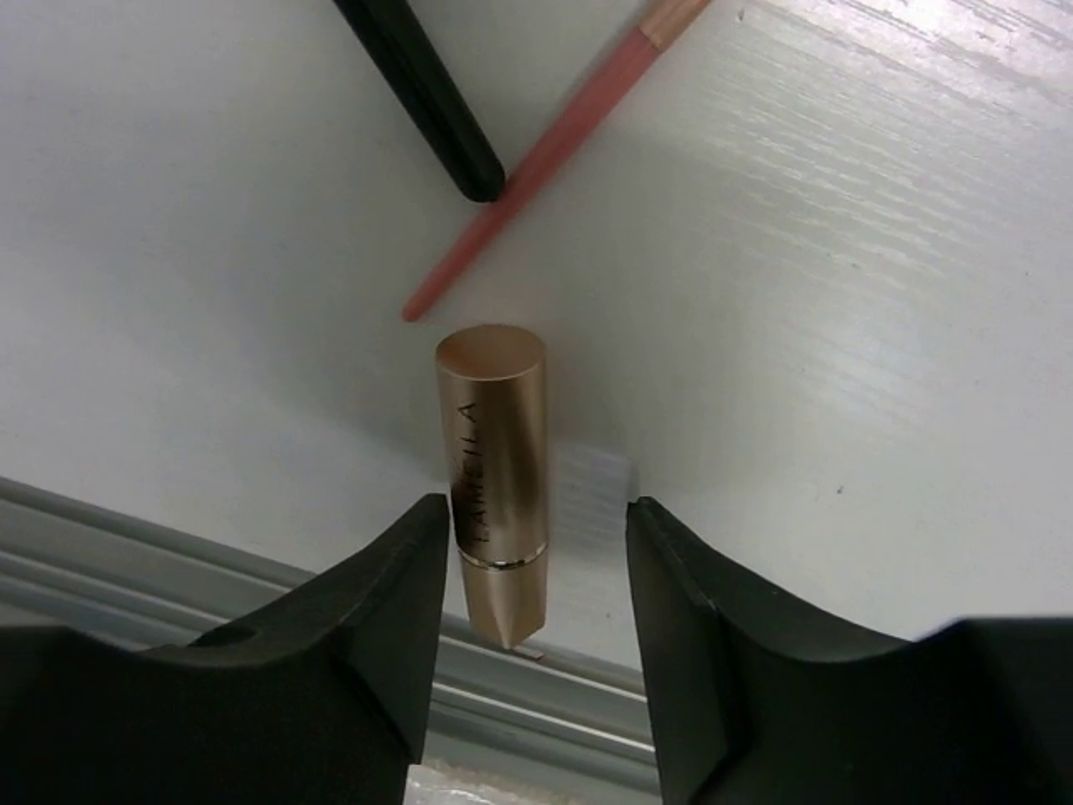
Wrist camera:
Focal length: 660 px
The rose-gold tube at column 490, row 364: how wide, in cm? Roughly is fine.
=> 2 cm
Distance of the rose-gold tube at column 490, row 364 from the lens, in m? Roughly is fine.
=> 0.12 m
